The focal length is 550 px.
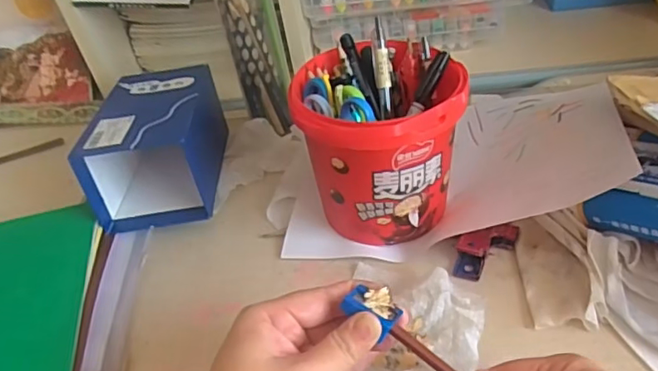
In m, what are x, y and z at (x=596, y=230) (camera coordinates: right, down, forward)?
(0.198, 0.034, 0.396)

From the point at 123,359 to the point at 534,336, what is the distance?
29.3 cm

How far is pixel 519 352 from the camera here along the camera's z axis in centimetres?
37.6

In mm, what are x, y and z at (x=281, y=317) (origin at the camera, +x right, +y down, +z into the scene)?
(-26, 74, 315)

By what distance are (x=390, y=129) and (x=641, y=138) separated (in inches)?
9.17

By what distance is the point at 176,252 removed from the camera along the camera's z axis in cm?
48.3

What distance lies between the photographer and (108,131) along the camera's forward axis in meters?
0.478

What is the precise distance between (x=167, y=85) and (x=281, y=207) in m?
0.163

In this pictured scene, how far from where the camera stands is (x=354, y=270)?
444 mm

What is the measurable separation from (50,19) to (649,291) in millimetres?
661

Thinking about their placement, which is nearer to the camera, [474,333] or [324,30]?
[474,333]

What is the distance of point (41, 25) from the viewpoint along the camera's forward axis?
25.83 inches

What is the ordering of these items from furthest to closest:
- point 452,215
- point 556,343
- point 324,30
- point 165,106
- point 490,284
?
point 324,30 → point 165,106 → point 452,215 → point 490,284 → point 556,343

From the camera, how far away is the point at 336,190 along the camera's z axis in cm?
42.7

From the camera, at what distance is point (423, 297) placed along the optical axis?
0.394m

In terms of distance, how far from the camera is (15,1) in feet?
2.104

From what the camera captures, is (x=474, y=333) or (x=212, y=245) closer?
(x=474, y=333)

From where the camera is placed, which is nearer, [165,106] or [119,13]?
[165,106]

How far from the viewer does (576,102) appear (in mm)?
512

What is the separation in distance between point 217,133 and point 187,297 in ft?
0.604

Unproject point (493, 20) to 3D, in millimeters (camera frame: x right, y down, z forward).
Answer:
(201, -201, 659)

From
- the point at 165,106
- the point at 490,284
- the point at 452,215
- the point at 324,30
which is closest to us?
the point at 490,284

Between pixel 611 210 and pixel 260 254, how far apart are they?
0.282m
